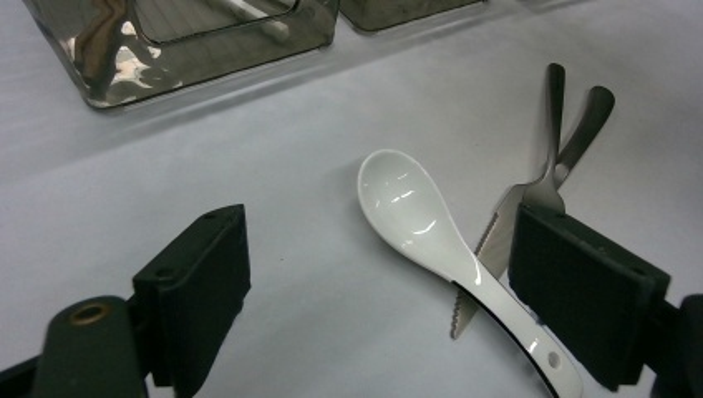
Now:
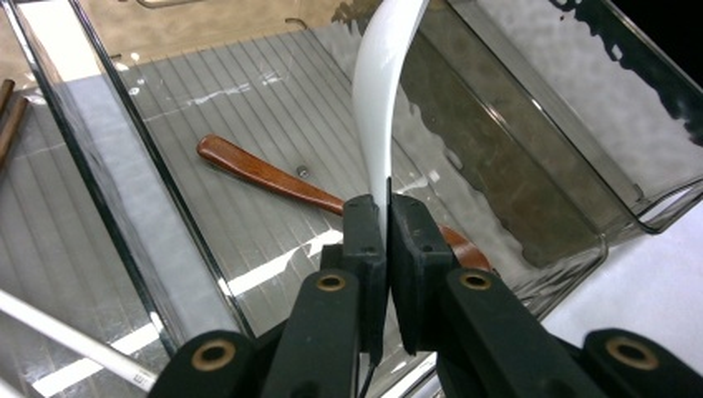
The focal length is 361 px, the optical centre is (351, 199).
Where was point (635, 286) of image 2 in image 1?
[597, 15]
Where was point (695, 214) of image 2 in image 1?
out of view
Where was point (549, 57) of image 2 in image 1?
out of view
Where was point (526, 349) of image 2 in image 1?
on the gripper
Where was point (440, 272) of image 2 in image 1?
on the gripper
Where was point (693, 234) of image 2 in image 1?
[648, 0]
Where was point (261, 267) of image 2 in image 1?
out of view
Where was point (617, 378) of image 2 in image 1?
on the gripper
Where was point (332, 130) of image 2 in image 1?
out of view
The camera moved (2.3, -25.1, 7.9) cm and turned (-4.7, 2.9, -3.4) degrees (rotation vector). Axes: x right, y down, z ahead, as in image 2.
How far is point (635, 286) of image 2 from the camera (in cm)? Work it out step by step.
Same point in image 1: (597, 15)
Lens distortion: small
Corrected for the turn = (597, 15) rotated by (4.7, -2.9, 3.4) degrees = (592, -2)
Disparity in y = -2 - 286 = -288 px
Pixels from centre = -2 - 199 = -201 px
Depth = (focal length · move down - pixels from centre · move ahead) / disparity = (361 · (-25.1) - (-201) · 7.9) / (-288) = (-9061.1 - (-1587.9)) / (-288) = -7473.2 / (-288) = 25.9 cm
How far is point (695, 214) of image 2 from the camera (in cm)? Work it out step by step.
Same point in image 1: out of view, so can't triangulate
Depth ≈ 30.6 cm
